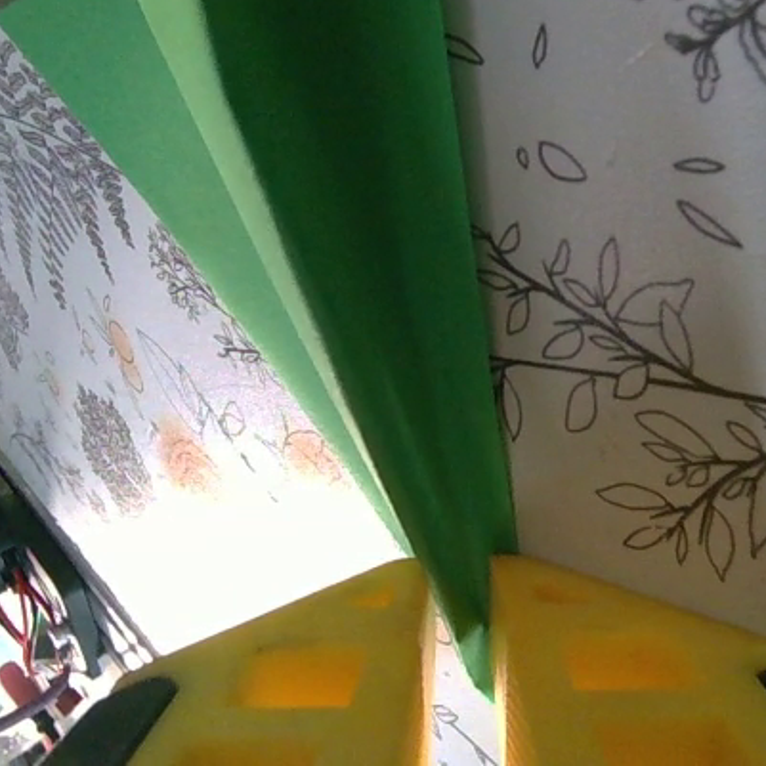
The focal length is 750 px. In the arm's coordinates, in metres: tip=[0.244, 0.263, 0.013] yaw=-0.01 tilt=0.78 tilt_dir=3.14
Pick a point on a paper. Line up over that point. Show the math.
Paper: pixel (339, 174)
Spot straight below the gripper: (465, 591)
Offset right in the picture ≈ -0.009 m
Offset up in the picture ≈ 0.053 m
Picture right, in the arm's axes = (cos(yaw), sin(yaw)) = (cos(-0.01), sin(-0.01)) = (1.000, -0.010)
Picture up, in the arm's axes = (-sin(yaw), cos(yaw)) = (0.010, 1.000)
Move = offset right * picture right + offset up * picture up = -0.009 * (1.000, -0.010) + 0.053 * (0.010, 1.000) = (-0.008, 0.053) m
Target = tip + move = (0.244, 0.263) + (-0.008, 0.053) = (0.236, 0.316) m
Length of the move = sqrt((-0.008)^2 + 0.053^2) = 0.054 m
Lined up before the move (within 0.02 m)? 0.054 >= 0.02, so no
